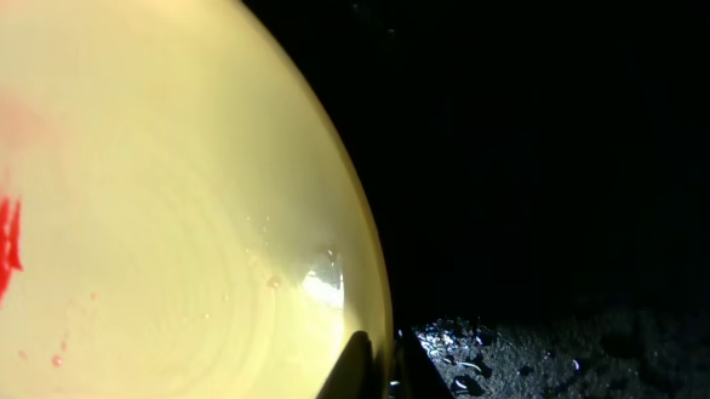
Identify whether the yellow plate near (171, 243) is left or right of the gripper in the image.
Answer: left
End effector frame, image vertical: up or down toward the black tray near (571, 182)?
Answer: up
vertical offset of the yellow plate near (171, 243) from the tool axis in the gripper frame?
Answer: 1.6 cm up
Camera-to-black tray near (571, 182) range?
Answer: 8.9 cm
Estimate how much forward motion is left before the fingertips come level with the yellow plate near (171, 243).
Answer: 2.9 cm
